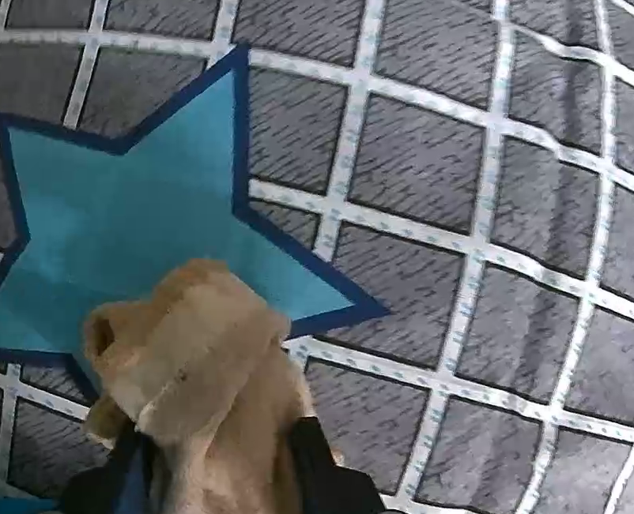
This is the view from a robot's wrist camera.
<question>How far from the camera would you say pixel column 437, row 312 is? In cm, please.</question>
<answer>13.1 cm</answer>
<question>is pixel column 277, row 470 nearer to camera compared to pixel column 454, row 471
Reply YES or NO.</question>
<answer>YES</answer>
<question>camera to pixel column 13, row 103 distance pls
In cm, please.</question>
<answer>13.1 cm</answer>
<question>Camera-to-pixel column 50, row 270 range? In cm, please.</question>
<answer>12.9 cm</answer>
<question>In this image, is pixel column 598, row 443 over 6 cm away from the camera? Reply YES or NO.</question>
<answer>YES</answer>
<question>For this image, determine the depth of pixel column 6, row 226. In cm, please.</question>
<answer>12.9 cm</answer>
